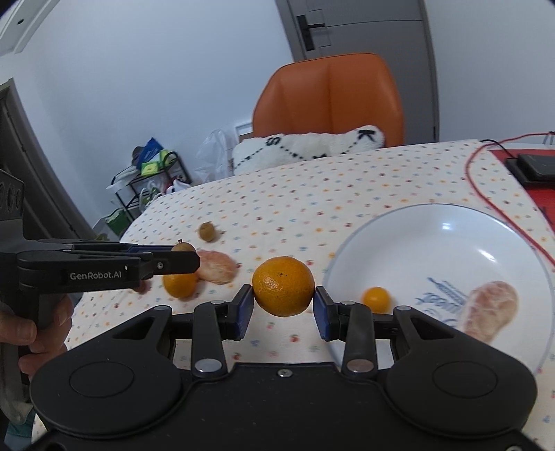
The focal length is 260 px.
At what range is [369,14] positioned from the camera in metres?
1.045

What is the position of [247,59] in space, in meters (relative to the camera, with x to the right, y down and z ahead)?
(-0.223, -1.033, 1.321)

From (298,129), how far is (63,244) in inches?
28.24

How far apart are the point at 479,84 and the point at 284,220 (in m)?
1.197

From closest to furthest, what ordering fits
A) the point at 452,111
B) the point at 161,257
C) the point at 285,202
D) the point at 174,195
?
the point at 161,257, the point at 285,202, the point at 174,195, the point at 452,111

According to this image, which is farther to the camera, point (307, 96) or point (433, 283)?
point (307, 96)

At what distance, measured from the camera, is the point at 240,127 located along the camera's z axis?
63.55 inches

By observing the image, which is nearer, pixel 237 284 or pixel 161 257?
pixel 161 257

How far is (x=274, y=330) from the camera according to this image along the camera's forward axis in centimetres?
22.7

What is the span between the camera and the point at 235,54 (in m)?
1.297

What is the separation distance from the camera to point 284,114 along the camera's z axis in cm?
74.8

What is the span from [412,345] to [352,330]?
0.83 inches

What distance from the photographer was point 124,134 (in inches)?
65.74

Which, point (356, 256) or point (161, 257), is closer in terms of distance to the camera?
point (161, 257)

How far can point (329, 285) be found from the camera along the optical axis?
0.204 metres

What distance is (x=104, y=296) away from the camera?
32.8 centimetres

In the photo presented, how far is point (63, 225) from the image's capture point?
2108 mm

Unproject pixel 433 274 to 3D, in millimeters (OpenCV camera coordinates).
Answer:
(142, 43, 215)

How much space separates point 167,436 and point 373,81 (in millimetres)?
720

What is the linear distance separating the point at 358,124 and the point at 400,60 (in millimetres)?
1055

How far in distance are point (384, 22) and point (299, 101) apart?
1.037m

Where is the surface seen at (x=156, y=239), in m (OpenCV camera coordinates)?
(-0.219, 0.018, 0.408)

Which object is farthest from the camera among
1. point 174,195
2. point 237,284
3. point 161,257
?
point 174,195
